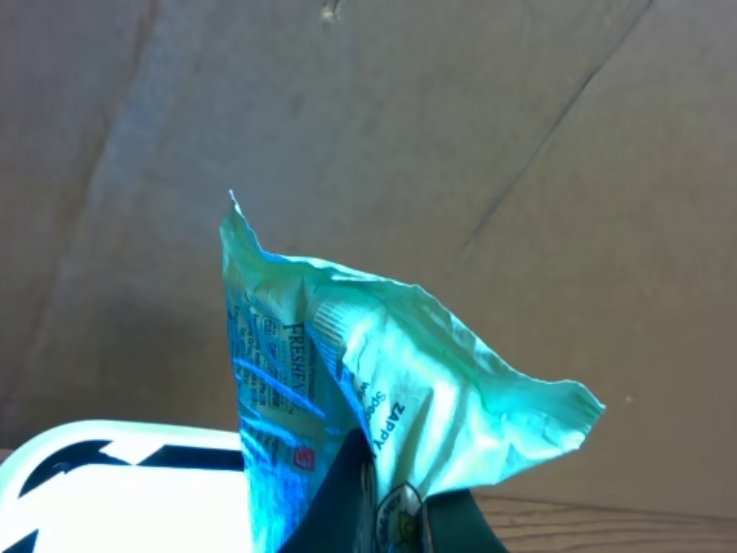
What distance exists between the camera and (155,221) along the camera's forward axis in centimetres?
19.4

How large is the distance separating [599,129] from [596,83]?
0.02m

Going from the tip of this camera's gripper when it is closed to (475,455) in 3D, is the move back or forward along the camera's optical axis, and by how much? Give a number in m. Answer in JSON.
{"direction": "back", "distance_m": 0.021}

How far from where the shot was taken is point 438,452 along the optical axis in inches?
3.05

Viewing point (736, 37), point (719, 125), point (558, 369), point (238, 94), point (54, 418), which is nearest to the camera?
point (238, 94)

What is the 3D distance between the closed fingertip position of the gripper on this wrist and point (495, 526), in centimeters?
27.5

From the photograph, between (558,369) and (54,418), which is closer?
(54,418)

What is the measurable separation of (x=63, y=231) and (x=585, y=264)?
0.23 metres

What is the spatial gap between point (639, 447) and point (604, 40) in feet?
1.06

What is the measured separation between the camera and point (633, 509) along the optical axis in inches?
16.78

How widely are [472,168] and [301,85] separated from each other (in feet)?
0.25

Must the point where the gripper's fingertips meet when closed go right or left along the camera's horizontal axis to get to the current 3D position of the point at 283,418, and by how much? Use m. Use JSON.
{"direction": "left", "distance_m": 0.023}

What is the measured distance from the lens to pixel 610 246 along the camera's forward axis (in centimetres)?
24.7

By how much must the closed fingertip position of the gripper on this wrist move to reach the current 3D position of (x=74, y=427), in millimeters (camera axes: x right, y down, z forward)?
(-90, 9, 52)

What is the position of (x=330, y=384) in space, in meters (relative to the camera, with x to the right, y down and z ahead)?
(-0.006, 0.019, 0.088)

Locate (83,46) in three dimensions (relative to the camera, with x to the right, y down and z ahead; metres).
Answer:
(-0.086, -0.070, 0.156)

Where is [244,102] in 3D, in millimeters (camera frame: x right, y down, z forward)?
(-42, -60, 174)

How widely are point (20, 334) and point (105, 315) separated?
33 mm

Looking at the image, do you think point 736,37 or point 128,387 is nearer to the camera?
point 736,37

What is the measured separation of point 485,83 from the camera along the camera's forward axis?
186 mm

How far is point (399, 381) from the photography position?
0.256 feet

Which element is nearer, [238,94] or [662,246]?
[238,94]

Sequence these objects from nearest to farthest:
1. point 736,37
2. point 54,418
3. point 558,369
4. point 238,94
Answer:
point 238,94 < point 736,37 < point 54,418 < point 558,369

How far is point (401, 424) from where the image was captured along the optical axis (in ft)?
0.25

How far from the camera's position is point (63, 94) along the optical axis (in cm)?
16.3

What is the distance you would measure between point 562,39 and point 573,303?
0.460 feet

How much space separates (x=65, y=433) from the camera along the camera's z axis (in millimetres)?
144
